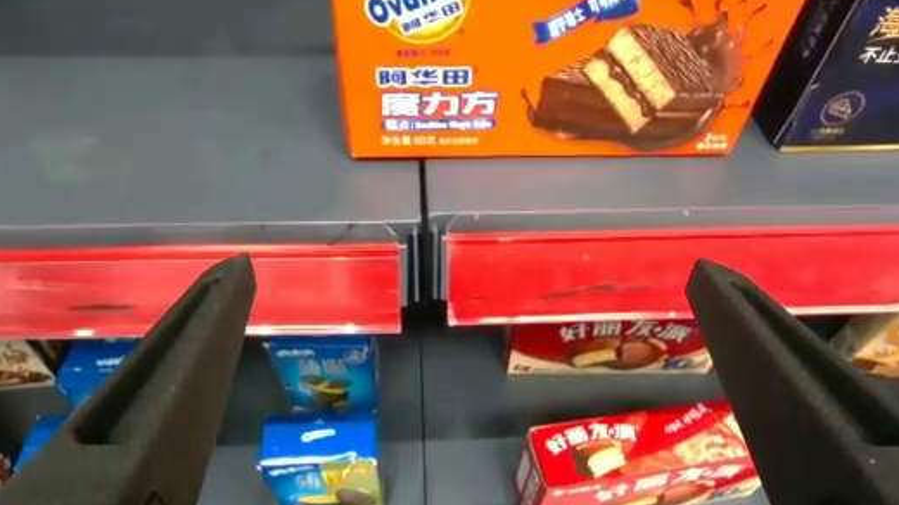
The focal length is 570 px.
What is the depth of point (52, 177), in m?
0.26
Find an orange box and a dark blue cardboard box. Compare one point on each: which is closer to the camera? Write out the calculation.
Orange box: at (497, 68), depth ≈ 22.6 cm
Dark blue cardboard box: at (320, 462), depth ≈ 45.9 cm
Depths: 22.6 < 45.9
Answer: orange box
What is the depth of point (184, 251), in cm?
23.5
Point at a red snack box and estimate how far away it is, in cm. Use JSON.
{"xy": [612, 467], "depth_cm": 47.0}
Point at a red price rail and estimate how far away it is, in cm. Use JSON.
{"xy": [854, 230], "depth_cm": 23.3}
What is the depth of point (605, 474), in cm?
46.7
